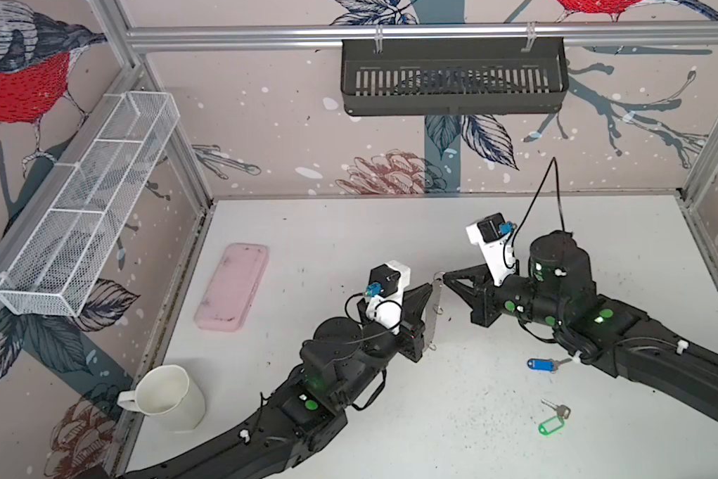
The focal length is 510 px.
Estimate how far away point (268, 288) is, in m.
1.093
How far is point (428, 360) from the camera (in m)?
0.969
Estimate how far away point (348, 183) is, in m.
1.282
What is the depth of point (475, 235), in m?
0.698
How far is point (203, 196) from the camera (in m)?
1.271
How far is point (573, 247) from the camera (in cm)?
62.1
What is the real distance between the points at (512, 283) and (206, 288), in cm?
68.6
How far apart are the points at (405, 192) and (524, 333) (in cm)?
65.8
